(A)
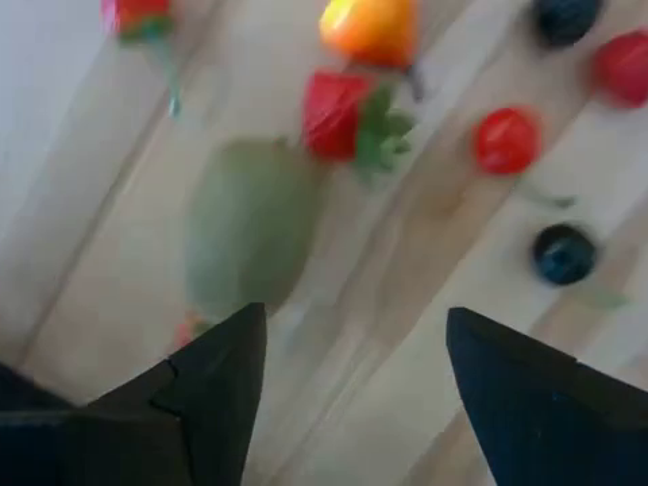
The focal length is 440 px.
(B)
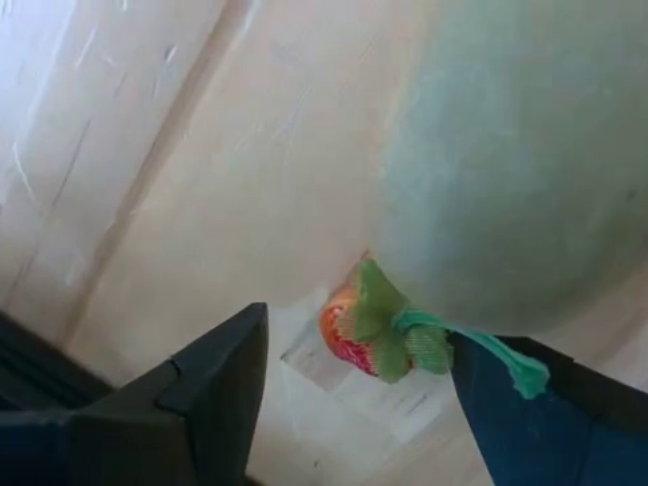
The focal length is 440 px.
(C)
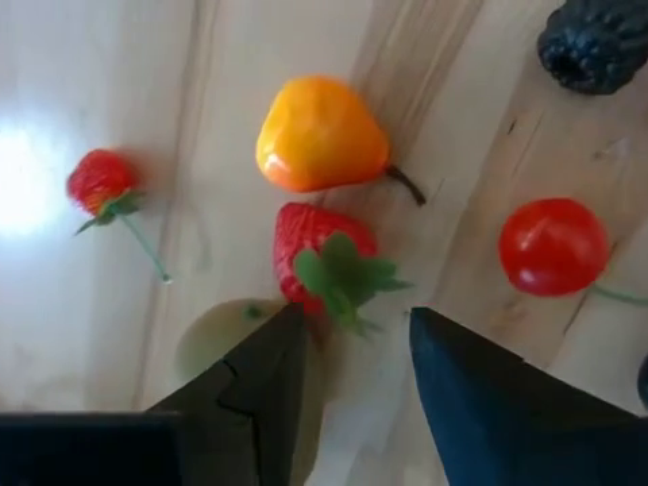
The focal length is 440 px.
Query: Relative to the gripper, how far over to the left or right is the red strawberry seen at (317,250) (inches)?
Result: 0.4 in to the left
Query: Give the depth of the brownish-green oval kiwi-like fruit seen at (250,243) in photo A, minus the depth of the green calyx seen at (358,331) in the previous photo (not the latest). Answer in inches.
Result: 2.0 in
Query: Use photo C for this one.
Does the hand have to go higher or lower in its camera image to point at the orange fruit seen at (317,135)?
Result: up
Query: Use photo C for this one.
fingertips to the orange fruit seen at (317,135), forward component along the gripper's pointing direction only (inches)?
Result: approx. 0.8 in
